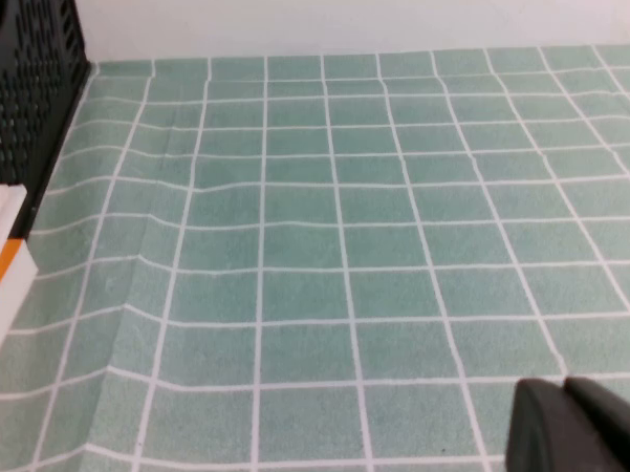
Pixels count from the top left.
### Figure out whether the spot at [512, 283] or the spot at [268, 443] is nearer the camera.
spot at [268, 443]

### Say whether the spot at [161, 350] is located less than 20cm from the camera that shot this.
No

### quick q: the spot at [563, 408] farther from cam than the spot at [110, 67]?
No

### camera to the spot at [515, 434] distance pls
Give it in cm. Digits only.
11.4

